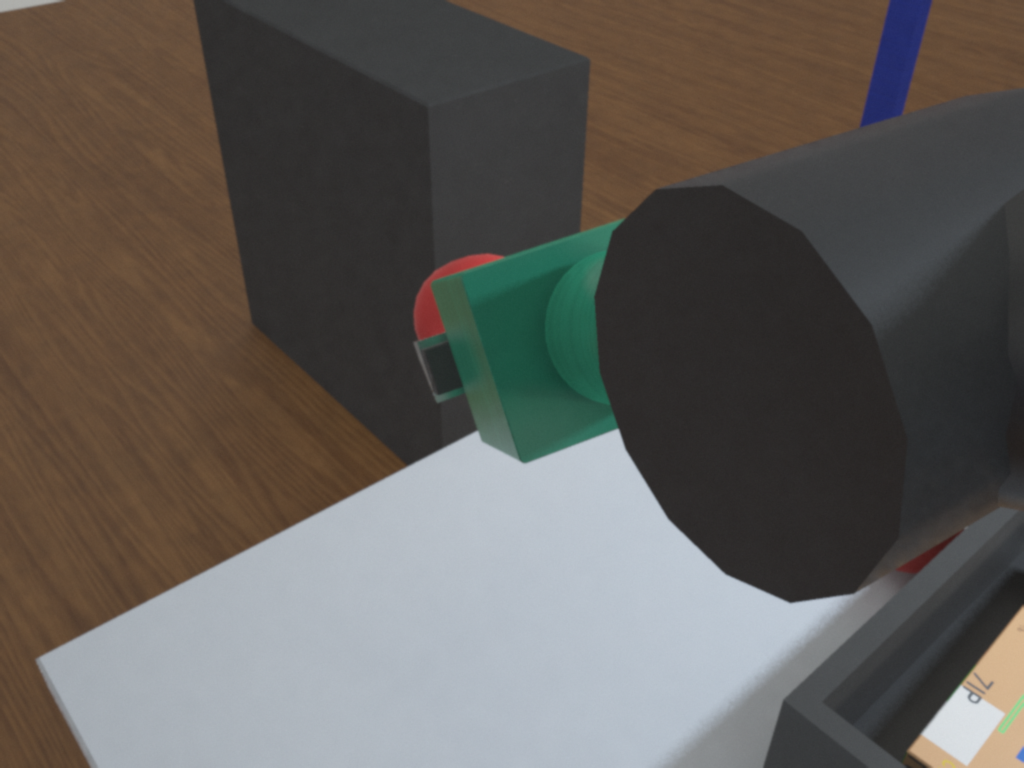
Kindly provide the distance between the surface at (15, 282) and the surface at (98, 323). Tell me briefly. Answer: roughly 1.0 feet
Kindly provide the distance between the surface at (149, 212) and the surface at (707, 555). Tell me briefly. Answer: roughly 8.9 feet
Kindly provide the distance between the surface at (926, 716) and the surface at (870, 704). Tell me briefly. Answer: roughly 0.1 feet
